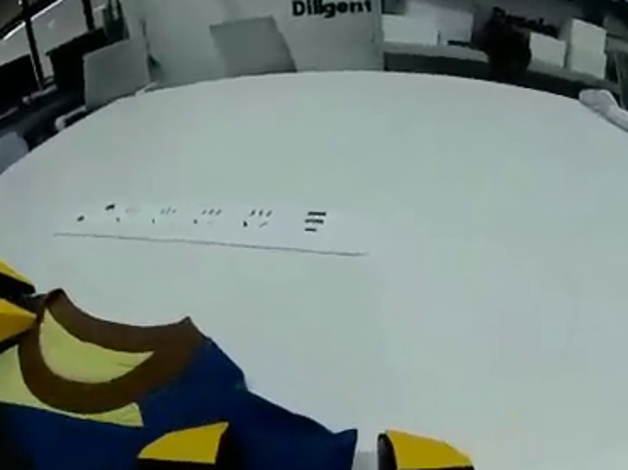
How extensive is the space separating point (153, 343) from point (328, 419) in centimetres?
9.9

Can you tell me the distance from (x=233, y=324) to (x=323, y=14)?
2390 millimetres

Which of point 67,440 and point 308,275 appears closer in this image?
point 67,440

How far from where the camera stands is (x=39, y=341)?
0.168 m

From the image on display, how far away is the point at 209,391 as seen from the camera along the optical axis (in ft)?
0.463

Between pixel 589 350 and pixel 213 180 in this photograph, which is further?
pixel 213 180

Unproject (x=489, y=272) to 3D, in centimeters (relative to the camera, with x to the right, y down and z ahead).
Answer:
(10.6, 2.1, 19.8)

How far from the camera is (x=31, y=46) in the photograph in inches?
106.49

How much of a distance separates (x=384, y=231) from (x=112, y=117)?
692 millimetres

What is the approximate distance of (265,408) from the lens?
13.0 cm

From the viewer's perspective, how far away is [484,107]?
483 millimetres

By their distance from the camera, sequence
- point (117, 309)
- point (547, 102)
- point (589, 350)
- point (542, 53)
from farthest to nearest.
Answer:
point (542, 53), point (547, 102), point (117, 309), point (589, 350)

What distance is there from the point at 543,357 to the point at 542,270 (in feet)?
0.227

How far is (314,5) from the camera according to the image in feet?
6.590

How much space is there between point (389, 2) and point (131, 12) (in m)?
1.628

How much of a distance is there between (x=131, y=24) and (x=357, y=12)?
1.451m

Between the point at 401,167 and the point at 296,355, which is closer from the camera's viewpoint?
the point at 296,355

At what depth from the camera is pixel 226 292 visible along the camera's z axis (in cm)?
20.1

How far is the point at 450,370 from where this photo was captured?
0.484ft

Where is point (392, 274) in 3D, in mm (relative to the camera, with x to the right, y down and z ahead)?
(46, 22, 204)

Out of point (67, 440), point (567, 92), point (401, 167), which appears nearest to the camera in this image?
point (67, 440)

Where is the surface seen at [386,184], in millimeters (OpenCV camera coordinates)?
(60, -43, 293)

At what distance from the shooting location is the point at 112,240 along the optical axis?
0.259 metres
